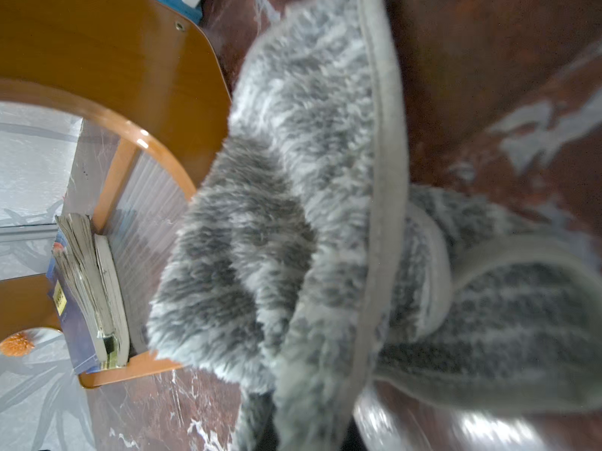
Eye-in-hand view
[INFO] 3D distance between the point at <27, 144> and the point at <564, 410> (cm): 72.0
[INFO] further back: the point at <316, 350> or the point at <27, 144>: point at <27, 144>
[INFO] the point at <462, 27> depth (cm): 8.0
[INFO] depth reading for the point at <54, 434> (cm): 61.8
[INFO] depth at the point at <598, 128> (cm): 6.3
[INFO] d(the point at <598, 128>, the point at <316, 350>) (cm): 9.1
